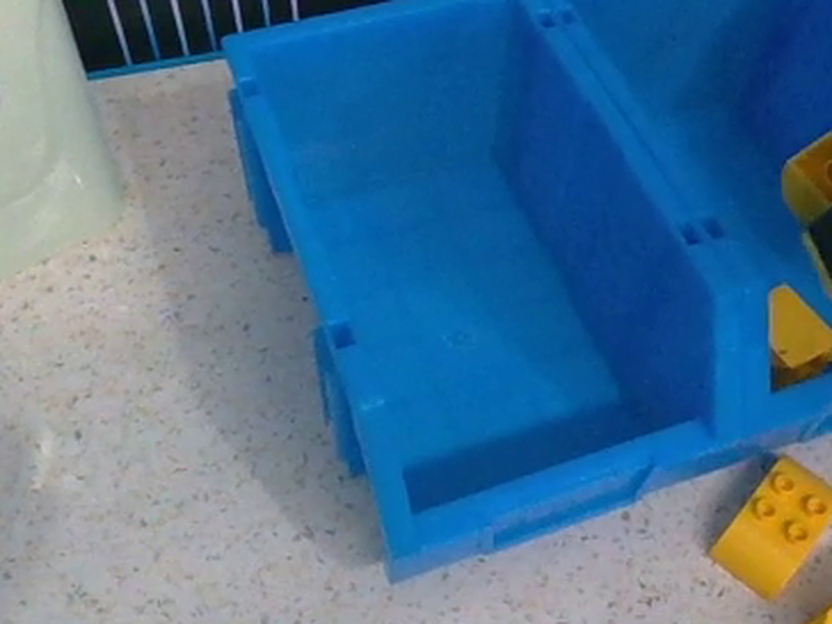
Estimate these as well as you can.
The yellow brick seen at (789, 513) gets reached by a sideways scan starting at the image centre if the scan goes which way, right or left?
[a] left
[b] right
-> [b]
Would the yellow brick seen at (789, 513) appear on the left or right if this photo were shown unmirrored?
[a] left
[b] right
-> [b]
